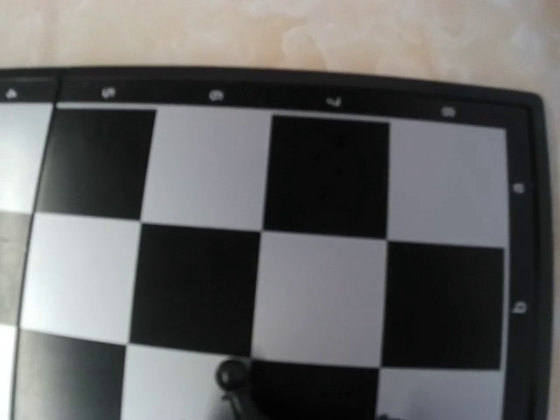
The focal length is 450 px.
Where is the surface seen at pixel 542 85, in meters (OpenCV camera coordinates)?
(0.090, -0.042, 0.133)

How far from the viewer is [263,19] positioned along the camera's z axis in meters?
0.141

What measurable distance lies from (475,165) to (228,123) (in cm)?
6.7

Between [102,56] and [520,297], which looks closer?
[520,297]

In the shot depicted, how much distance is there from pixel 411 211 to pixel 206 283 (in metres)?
0.055

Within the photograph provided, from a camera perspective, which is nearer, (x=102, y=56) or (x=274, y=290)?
(x=274, y=290)

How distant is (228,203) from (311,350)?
4.2 centimetres

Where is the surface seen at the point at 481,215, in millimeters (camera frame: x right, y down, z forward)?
(54, 1, 110)

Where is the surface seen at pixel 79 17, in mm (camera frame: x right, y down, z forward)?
(-71, -69, 145)

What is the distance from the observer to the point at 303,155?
0.115 meters

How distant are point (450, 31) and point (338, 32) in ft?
0.125

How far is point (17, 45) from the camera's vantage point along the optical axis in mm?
144

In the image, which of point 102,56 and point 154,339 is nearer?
point 154,339

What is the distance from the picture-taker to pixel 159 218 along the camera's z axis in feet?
0.372

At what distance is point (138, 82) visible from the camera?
121 mm

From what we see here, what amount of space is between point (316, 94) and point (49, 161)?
7.7cm

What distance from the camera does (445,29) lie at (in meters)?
0.138

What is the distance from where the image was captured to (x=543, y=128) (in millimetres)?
115

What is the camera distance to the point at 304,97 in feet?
0.389

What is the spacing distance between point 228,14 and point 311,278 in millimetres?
92

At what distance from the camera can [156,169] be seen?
0.381 feet
